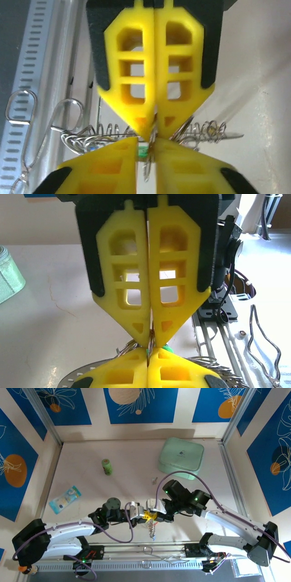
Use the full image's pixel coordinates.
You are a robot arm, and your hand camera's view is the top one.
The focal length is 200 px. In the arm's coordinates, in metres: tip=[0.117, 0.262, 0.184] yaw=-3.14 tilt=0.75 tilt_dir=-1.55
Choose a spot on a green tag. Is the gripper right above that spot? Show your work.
Green tag: pixel (143, 151)
Going straight down, the gripper lands at: (147, 137)
Offset right in the picture ≈ -0.002 m
Offset up in the picture ≈ -0.003 m
Picture right, in the arm's axes = (cos(yaw), sin(yaw)) = (cos(-3.14), sin(-3.14)) = (-1.000, -0.002)
Picture up, in the arm's axes = (-sin(yaw), cos(yaw)) = (0.002, -1.000)
Move = offset right × picture right + offset up × picture up = -0.002 × (-1.000, -0.002) + (-0.003) × (0.002, -1.000) = (0.002, 0.003) m
Target = tip + move = (0.117, 0.262) + (0.002, 0.003) = (0.119, 0.265) m
Length of the move = √(0.002² + 0.003²) = 0.004 m
Lined up (within 0.02 m)? 0.004 < 0.02, so yes
